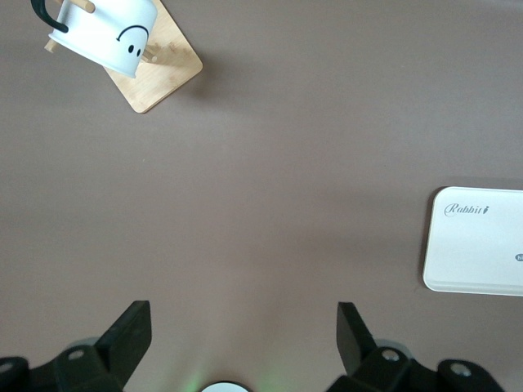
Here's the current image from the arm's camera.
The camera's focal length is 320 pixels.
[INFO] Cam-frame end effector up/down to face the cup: Up
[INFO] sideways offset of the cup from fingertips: Left by 5.8 inches
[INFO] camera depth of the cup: 12.6 inches
